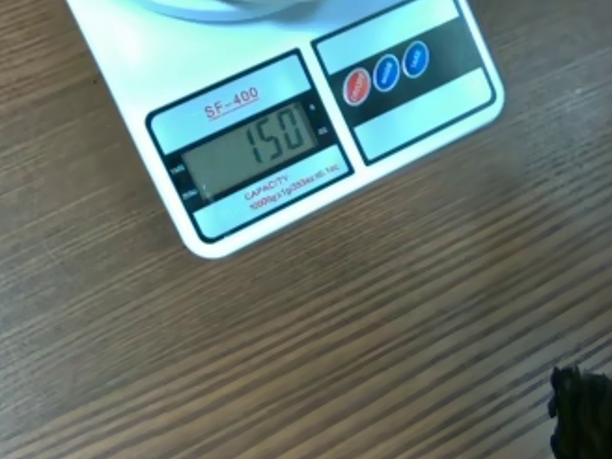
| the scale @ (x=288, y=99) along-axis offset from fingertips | 16.2 cm |
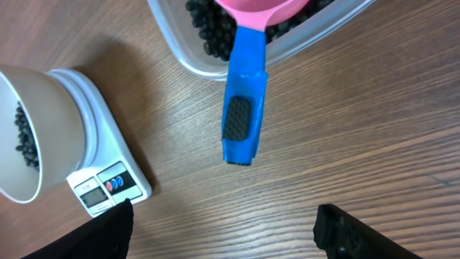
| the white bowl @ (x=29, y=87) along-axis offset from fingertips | 16.4 cm |
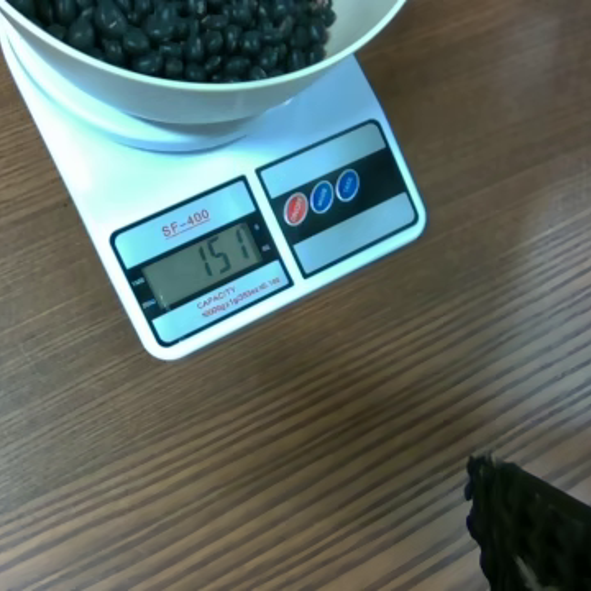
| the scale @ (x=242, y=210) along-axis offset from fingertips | 16.5 cm |
